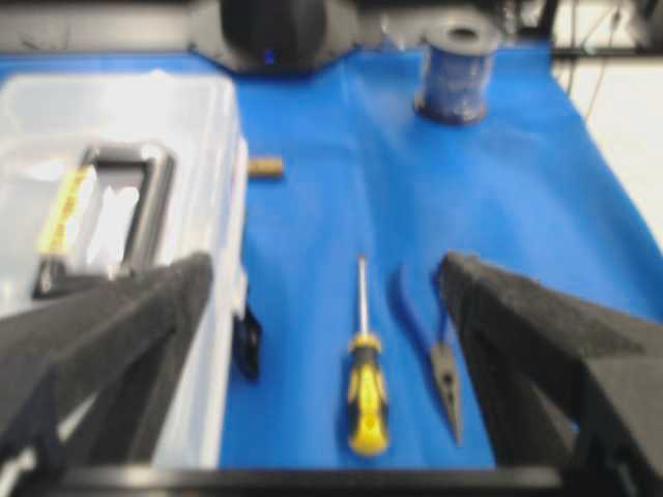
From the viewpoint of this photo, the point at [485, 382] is 14 centimetres away.
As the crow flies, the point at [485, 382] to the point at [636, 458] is 5 centimetres.
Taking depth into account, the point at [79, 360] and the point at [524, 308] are 7 centimetres apart.
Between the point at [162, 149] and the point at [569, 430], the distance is 32 centimetres.
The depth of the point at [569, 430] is 12 centimetres.
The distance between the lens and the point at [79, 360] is 10 centimetres.
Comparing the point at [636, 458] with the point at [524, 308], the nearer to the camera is the point at [636, 458].
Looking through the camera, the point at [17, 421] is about 9 centimetres away.
